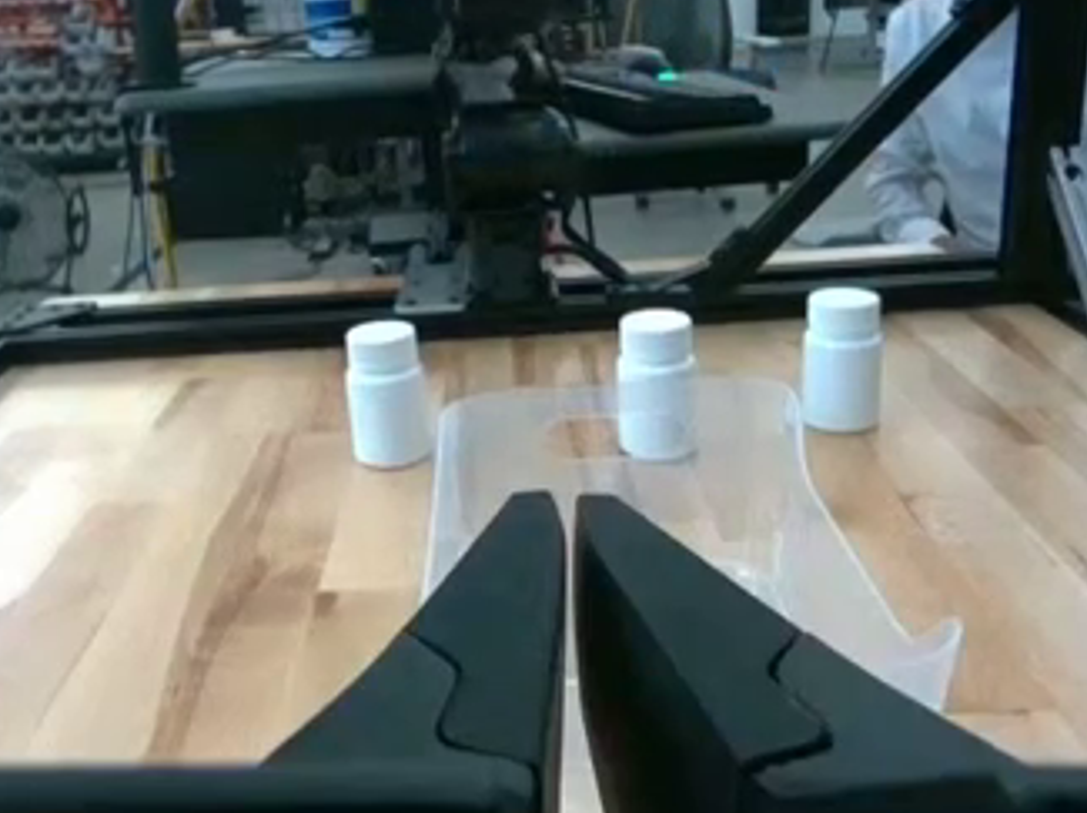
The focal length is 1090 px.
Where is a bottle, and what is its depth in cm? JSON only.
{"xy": [386, 379], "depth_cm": 56.8}
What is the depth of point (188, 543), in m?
0.51
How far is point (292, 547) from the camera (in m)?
0.51
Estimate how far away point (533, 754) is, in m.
0.06
